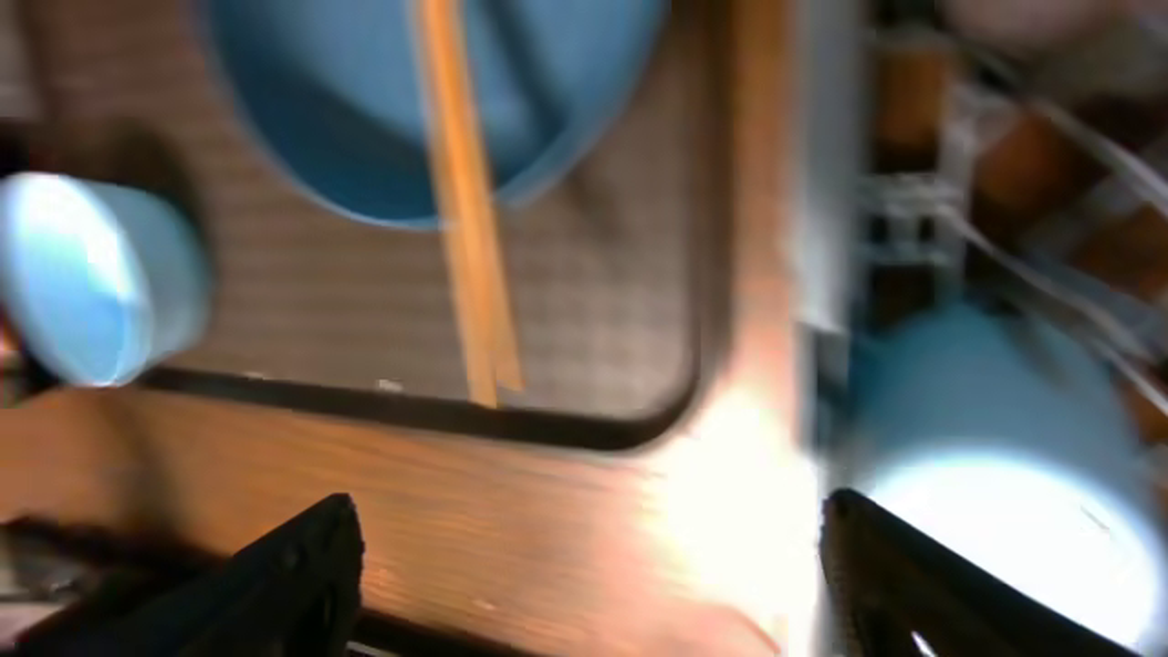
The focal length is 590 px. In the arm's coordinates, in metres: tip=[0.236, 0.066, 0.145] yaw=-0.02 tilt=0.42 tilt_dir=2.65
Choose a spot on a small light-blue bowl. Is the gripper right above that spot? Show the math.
Small light-blue bowl: at (314, 55)
Going straight down, the gripper lands at: (725, 328)
Gap right in the image ≈ -0.187 m
Gap up in the image ≈ 0.111 m
Image right, in the arm's axes = (cos(yaw), sin(yaw)) = (cos(-0.02), sin(-0.02)) = (1.000, -0.020)
Image up, in the arm's axes = (-sin(yaw), cos(yaw)) = (0.020, 1.000)
Move = gap right · image right + gap up · image up = -0.187 · (1.000, -0.020) + 0.111 · (0.020, 1.000) = (-0.185, 0.115) m
Target = tip + move = (0.236, 0.066) + (-0.185, 0.115) = (0.051, 0.181) m
Distance to move = √((-0.185)² + 0.115²) = 0.218 m
Lined up (within 0.02 m)? 0.218 ≥ 0.02, so no
